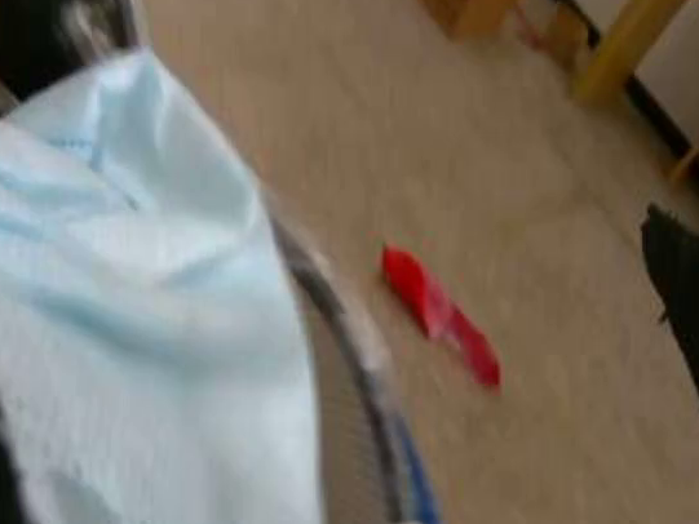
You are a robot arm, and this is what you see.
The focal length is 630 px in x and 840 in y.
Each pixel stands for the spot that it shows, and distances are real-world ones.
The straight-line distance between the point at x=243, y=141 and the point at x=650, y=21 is 1.41 m.
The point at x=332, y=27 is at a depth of 1.28 m.
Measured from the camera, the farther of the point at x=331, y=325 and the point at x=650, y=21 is the point at x=650, y=21.
